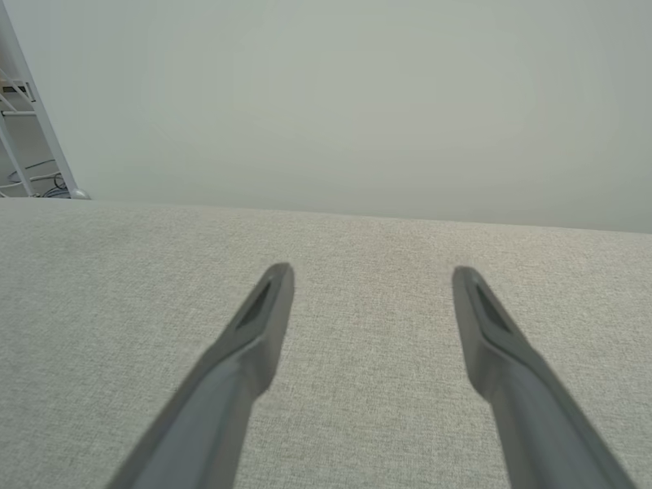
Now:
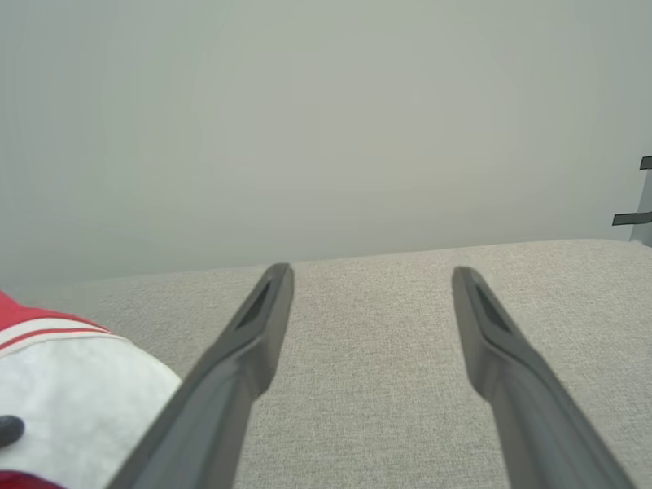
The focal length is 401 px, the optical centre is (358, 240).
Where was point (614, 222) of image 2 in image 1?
out of view
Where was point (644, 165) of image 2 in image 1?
out of view
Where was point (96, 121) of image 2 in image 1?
[203, 53]
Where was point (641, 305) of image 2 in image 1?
out of view
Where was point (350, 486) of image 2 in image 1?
[450, 424]
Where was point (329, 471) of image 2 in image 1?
[430, 408]
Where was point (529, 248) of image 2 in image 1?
[622, 238]
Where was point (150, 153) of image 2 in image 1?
[249, 92]
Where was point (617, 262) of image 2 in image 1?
out of view
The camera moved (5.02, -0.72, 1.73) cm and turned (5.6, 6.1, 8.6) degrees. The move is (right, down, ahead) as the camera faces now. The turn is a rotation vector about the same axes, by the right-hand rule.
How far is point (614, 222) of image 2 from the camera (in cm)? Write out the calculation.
Match in image 1: out of view, so can't triangulate
Depth by eye ≈ 63.7 cm
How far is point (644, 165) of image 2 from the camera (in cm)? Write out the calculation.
Match in image 1: out of view, so can't triangulate
Depth by eye ≈ 59.1 cm
